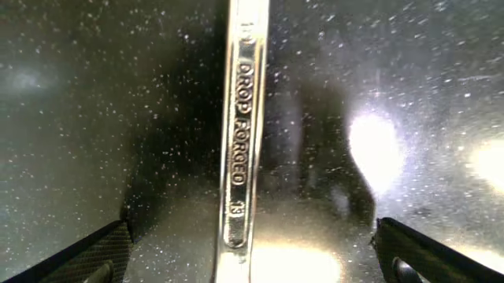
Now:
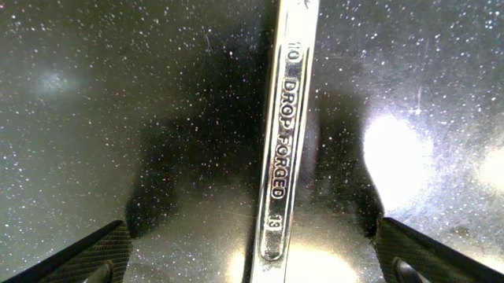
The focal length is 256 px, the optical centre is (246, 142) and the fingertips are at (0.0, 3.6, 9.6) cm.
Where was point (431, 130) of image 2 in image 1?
[391, 112]
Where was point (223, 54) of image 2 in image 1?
[178, 38]
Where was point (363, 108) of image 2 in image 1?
[323, 91]
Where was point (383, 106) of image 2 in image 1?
[342, 89]
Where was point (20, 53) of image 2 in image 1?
out of view
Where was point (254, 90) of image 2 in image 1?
[213, 75]
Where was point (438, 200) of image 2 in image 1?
[401, 183]
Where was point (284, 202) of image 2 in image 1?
[245, 188]
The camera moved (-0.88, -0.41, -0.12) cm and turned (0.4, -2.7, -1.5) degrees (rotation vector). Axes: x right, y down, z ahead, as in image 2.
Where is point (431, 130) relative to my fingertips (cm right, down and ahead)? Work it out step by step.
Same point in image 1: (391, 112)
Lens distortion: small
Corrected for the turn = (391, 112) rotated by (-0.4, 2.7, 1.5) degrees = (408, 117)
Shift in x = 408 - 431 = -23 px
Pixels from centre = 408 - 246 = 162 px
Depth = (focal length * move right - pixels from centre * move ahead) / shift = (256 * (-0.88) - 162 * (-0.12)) / (-23) = (-225.28 - (-19.44)) / (-23) = -205.84 / (-23) = 8.9 cm
Right of the camera = (x - centre x) * depth / focal length = (431 - 246) * 8.9 / 256 = 6.4 cm
Down from the camera = (y - centre y) * depth / focal length = (130 - 142) * 8.9 / 256 = -0.4 cm
From the fingertips = (right, down, depth) - fingertips = (6.4, -0.4, 8.9) - (0.0, 3.6, 9.6) = (6.4, -4.0, -0.7) cm
If I closed now, would that point be between the fingertips? no
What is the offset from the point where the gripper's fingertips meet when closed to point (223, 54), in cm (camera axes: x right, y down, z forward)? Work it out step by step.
Same point in image 1: (178, 38)
Lens distortion: small
Corrected for the turn = (178, 38) rotated by (-0.4, 2.7, 1.5) degrees = (194, 40)
Shift in x = 194 - 223 = -29 px
Pixels from centre = 194 - 246 = -52 px
Depth = (focal length * move right - pixels from centre * move ahead) / shift = (256 * (-0.88) - (-52) * (-0.12)) / (-29) = (-225.28 - 6.24) / (-29) = -231.52 / (-29) = 8.0 cm
Right of the camera = (x - centre x) * depth / focal length = (223 - 246) * 8.0 / 256 = -0.7 cm
Down from the camera = (y - centre y) * depth / focal length = (54 - 142) * 8.0 / 256 = -2.8 cm
From the fingertips = (right, down, depth) - fingertips = (-0.7, -2.8, 8.0) - (0.0, 3.6, 9.6) = (-0.7, -6.4, -1.6) cm
If I closed now, would that point be between the fingertips? no
